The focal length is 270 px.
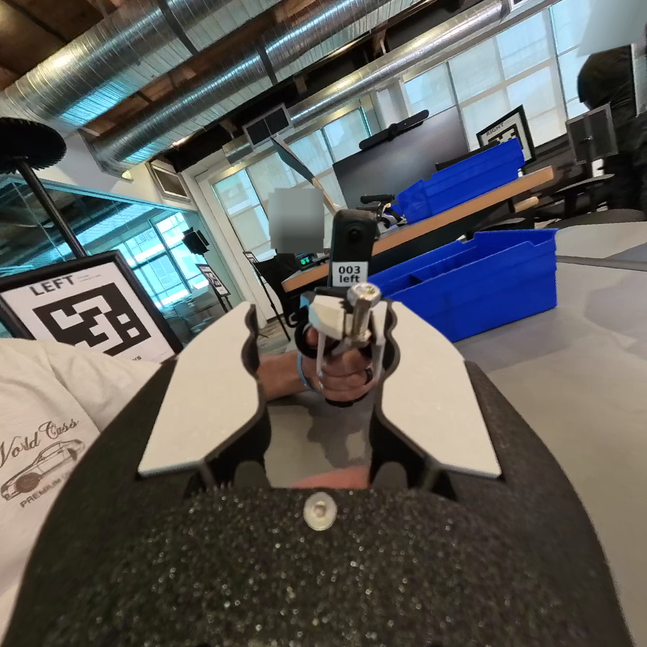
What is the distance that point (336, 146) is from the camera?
4.59 meters

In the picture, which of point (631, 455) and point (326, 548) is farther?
point (631, 455)

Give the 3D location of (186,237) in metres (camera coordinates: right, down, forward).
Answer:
(-1.802, -1.135, 3.579)

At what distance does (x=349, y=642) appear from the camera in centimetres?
3.6

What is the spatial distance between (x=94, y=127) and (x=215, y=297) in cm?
246.3

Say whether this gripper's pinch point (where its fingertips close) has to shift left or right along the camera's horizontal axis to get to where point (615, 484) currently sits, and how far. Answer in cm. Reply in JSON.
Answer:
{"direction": "right", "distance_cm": 17.4}

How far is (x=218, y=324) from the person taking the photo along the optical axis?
106 mm

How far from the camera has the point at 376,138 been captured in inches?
133.57

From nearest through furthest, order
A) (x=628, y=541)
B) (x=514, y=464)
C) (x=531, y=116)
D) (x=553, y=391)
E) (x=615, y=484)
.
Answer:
(x=514, y=464)
(x=628, y=541)
(x=615, y=484)
(x=553, y=391)
(x=531, y=116)

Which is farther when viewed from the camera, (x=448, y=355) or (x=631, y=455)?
(x=631, y=455)

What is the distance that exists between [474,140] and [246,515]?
231.71 inches

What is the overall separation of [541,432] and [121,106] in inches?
176.27

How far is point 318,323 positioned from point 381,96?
532.8 centimetres

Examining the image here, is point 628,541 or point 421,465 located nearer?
point 421,465

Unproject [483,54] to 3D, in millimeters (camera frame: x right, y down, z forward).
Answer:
(2476, -4162, 4204)

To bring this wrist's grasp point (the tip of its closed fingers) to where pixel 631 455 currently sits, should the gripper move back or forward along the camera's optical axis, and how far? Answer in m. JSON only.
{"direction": "forward", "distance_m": 0.029}

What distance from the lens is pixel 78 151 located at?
284.3 cm

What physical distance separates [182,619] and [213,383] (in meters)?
0.05

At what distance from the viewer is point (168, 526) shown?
47 mm

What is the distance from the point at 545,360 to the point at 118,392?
560 millimetres

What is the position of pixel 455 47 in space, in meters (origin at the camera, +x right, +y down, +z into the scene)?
(1.838, -3.847, 3.782)

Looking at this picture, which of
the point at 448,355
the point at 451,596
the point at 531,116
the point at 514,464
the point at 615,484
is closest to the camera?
the point at 451,596

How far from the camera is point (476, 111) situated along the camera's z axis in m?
4.38

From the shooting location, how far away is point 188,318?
14.872 feet

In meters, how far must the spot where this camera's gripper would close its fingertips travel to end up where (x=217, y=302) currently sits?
4.82

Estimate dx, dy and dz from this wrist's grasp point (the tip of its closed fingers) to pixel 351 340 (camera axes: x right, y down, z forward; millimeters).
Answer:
(18, 21, 30)

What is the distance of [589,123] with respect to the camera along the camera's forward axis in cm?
170.2
